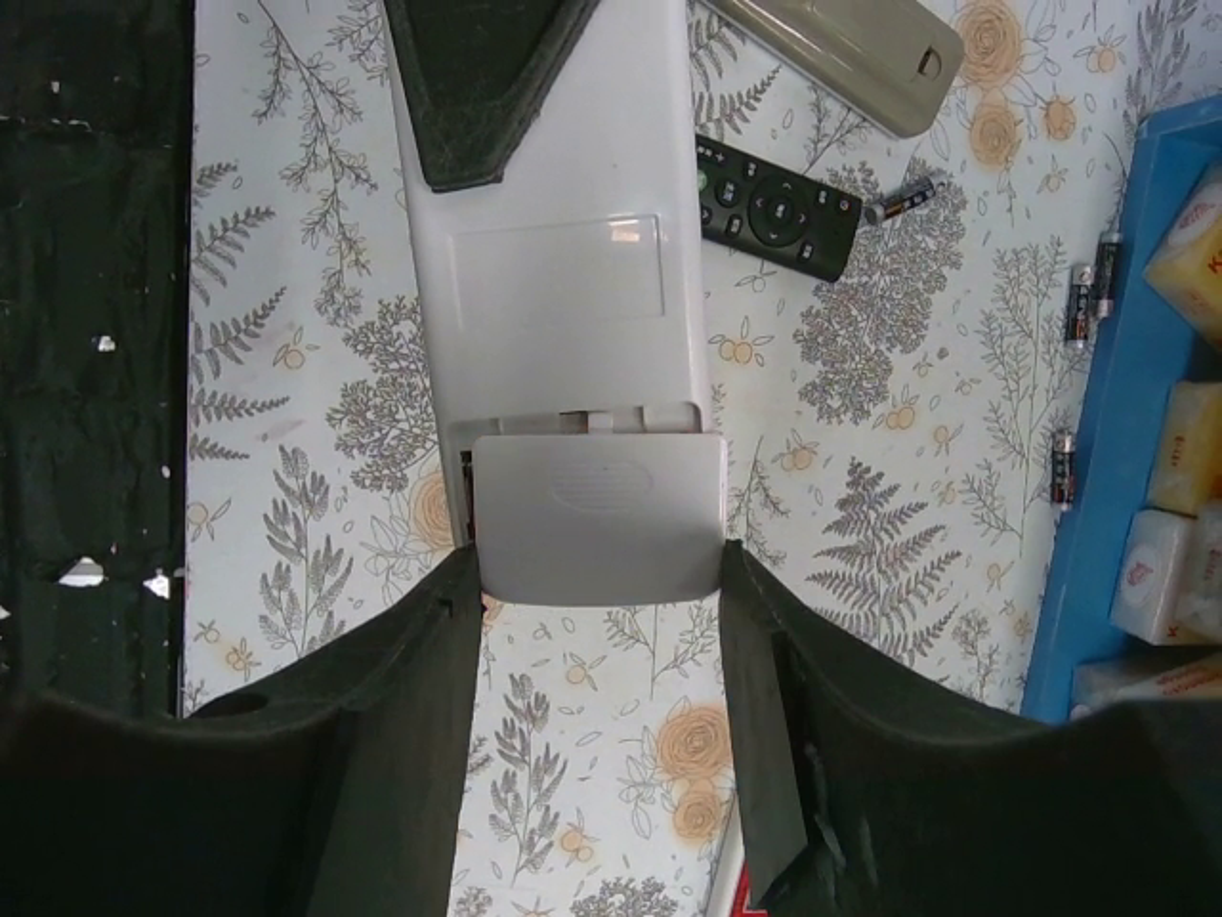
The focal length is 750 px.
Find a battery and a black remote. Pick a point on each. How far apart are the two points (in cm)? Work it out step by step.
Battery: pixel (1083, 272), depth: about 37.9 cm
Black remote: pixel (760, 209), depth: about 32.0 cm
Offset across the image: about 17.7 cm
Depth offset = 37.9 - 32.0 = 5.9 cm
Straight-line distance = sqrt(offset across the image^2 + depth offset^2) = sqrt(17.7^2 + 5.9^2) = 18.7 cm
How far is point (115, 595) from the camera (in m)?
0.30
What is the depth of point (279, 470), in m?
0.30
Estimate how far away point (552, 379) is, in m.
0.14
